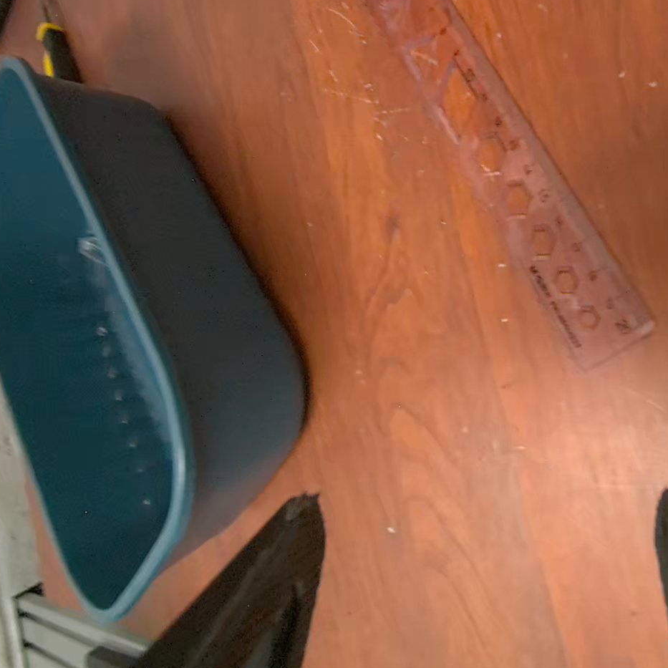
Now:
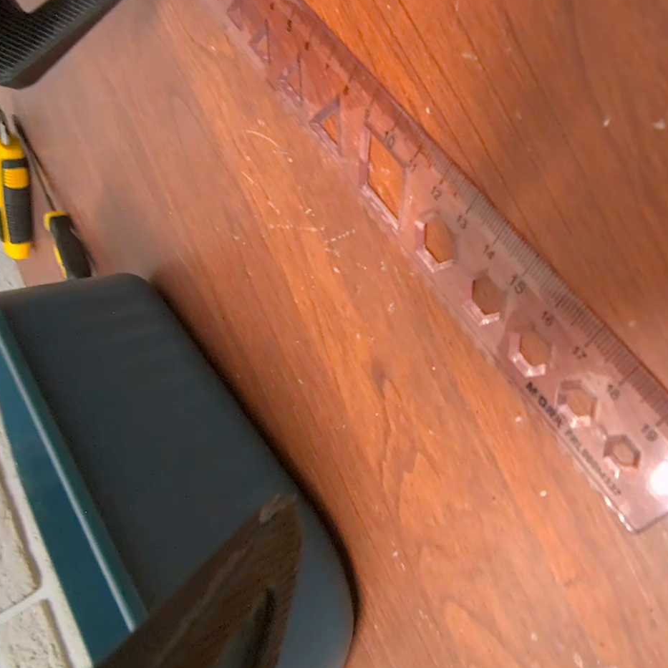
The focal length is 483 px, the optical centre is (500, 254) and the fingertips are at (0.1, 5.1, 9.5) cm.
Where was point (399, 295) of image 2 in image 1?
[431, 164]
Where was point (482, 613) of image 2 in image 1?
[425, 416]
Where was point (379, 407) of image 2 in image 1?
[383, 250]
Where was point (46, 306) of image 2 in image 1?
[82, 102]
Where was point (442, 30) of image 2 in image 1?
out of view
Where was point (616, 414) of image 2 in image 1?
[590, 291]
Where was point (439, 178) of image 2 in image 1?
[503, 111]
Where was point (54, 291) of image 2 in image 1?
[86, 92]
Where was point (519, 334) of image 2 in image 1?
[534, 229]
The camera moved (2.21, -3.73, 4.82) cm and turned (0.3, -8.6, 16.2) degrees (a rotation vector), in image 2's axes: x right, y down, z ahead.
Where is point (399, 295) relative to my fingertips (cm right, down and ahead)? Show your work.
Match in image 1: (431, 164)
Lens distortion: small, but non-square pixels can throw off triangulation
Estimated depth ≈ 13.7 cm
Right of the camera = (x − centre x) × depth ÷ focal length = (399 − 500) × 13.7 ÷ 483 = -2.9 cm
Down from the camera = (y − centre y) × depth ÷ focal length = (295 − 254) × 13.7 ÷ 483 = 1.2 cm
From the fingertips = (right, down, depth) − fingertips = (-2.9, 1.2, 13.7) − (0.1, 5.1, 9.5) = (-3.0, -3.9, 4.2) cm
Between the fingers? no
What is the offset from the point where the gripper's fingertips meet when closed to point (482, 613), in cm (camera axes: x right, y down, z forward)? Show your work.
Match in image 1: (425, 416)
Lens distortion: small
Corrected for the turn = (425, 416) rotated by (-0.3, 8.6, -16.2) degrees = (545, 422)
Disparity in y = 422 − 613 = -191 px
Pixels from centre = 422 − 254 = 168 px
Depth = (focal length × move down − pixels from centre × move ahead) ÷ disparity = (483 × (-3.73) − 168 × 4.82) ÷ (-191) = (-1801.59 − 809.76) ÷ (-191) = -2611.35 ÷ (-191) = 13.7 cm
Right of the camera ≈ -0.5 cm
Down from the camera ≈ 9.5 cm
From the fingertips = (right, down, depth) − fingertips = (-0.5, 9.5, 13.7) − (0.1, 5.1, 9.5) = (-0.6, 4.4, 4.2) cm
Between the fingers? no
